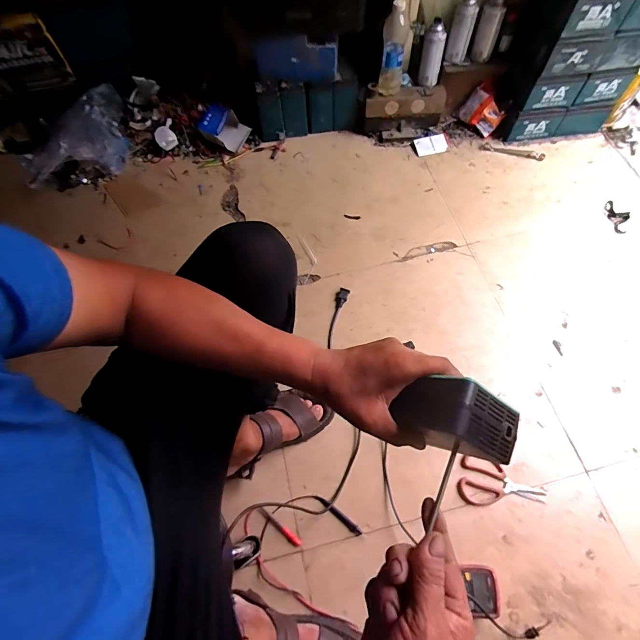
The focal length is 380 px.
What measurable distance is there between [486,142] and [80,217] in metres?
1.317

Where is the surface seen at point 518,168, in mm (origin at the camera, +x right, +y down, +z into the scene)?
(618, -471, 1170)

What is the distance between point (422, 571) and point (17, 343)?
0.350 metres

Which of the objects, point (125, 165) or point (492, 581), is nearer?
point (492, 581)

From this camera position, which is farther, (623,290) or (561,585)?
(623,290)

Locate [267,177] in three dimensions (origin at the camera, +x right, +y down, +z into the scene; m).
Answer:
(-0.162, -0.437, 1.155)

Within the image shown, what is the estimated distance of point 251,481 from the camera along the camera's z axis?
0.794 m

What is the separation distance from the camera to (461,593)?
0.311m

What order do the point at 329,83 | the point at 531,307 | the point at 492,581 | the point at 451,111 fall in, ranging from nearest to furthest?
the point at 492,581 < the point at 531,307 < the point at 329,83 < the point at 451,111

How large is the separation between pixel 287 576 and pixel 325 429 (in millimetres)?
284

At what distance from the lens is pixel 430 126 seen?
1.243m

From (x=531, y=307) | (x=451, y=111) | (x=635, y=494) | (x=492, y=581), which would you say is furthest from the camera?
(x=451, y=111)

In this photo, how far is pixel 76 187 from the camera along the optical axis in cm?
117.4

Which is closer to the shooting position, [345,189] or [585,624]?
[585,624]

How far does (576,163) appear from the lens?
3.818ft

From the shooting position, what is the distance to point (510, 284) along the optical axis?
984mm

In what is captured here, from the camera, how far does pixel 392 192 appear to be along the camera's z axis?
1.144 m

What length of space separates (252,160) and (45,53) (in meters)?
0.667

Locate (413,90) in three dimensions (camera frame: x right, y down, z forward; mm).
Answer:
(285, -697, 1141)

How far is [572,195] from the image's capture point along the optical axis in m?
1.116

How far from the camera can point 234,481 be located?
791 mm

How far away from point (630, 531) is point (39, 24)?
6.067ft

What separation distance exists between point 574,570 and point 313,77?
134.4cm
